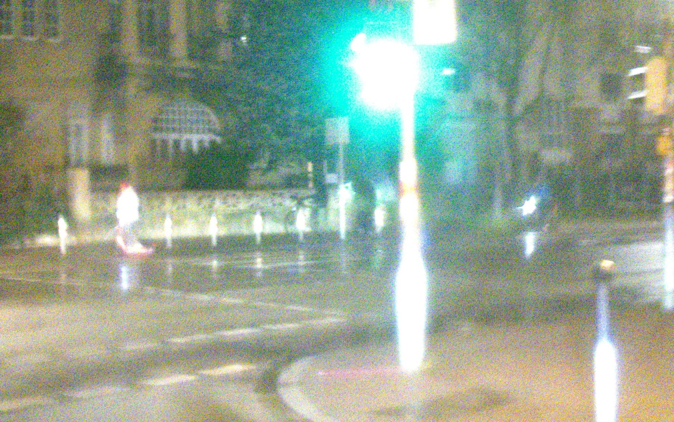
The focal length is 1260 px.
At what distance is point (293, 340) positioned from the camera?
43.6ft

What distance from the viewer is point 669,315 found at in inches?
556

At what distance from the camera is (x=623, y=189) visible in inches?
2057

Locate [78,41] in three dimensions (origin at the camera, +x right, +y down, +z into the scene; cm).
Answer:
(-832, -539, 4057)

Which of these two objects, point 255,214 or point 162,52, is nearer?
point 255,214

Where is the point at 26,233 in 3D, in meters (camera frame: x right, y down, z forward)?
(-8.10, 0.59, 32.90)

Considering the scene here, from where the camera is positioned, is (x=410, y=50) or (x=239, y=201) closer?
(x=410, y=50)

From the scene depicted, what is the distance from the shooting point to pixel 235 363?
11.1m

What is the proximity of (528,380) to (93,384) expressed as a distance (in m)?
3.38

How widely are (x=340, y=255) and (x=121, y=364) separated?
99.4 inches

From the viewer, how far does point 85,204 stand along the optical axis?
33892 mm

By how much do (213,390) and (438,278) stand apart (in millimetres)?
2059

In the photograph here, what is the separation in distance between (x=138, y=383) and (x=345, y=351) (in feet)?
7.73

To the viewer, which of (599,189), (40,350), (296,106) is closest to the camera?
(40,350)

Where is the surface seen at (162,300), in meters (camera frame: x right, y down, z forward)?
(-2.42, 1.23, 17.50)

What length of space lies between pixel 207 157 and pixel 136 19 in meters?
5.03

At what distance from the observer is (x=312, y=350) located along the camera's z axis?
12026 mm

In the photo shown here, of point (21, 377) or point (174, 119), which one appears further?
point (174, 119)

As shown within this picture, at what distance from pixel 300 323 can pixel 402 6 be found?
5.14m

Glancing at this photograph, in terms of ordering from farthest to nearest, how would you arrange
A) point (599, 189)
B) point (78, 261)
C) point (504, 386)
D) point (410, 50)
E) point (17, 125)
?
point (599, 189) > point (17, 125) > point (78, 261) > point (410, 50) > point (504, 386)

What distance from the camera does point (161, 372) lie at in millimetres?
11100

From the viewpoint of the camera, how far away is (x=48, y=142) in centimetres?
3358

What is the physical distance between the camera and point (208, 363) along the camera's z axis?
11162 mm
